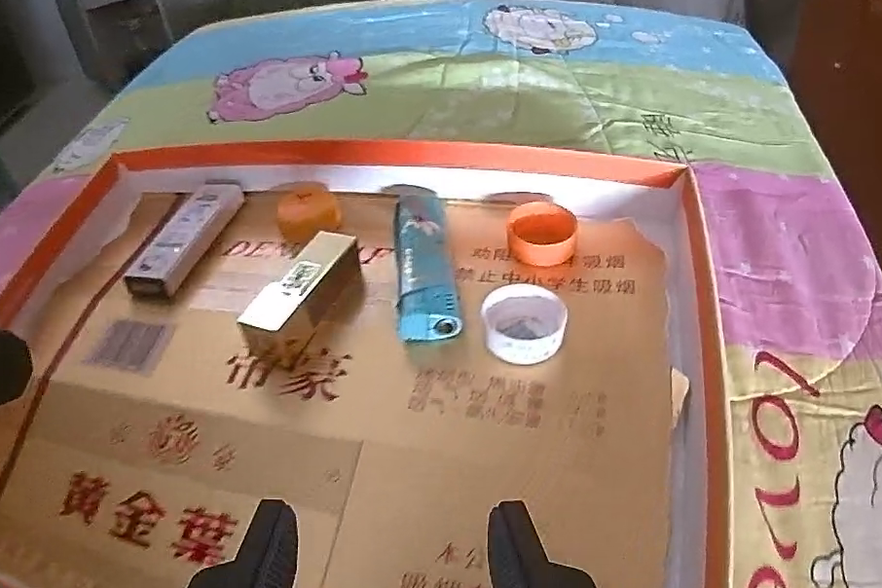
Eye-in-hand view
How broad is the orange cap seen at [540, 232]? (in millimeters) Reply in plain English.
My estimate is 30mm.
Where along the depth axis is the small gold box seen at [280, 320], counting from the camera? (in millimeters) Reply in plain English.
That's 208mm.
